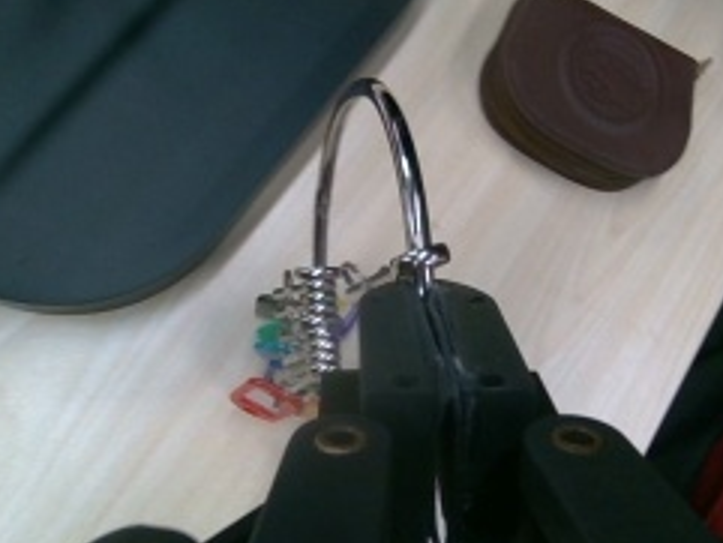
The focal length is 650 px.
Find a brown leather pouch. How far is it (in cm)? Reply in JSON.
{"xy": [586, 85], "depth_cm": 31.3}
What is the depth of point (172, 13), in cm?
29.2
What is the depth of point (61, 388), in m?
0.256
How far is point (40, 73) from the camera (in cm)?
27.4
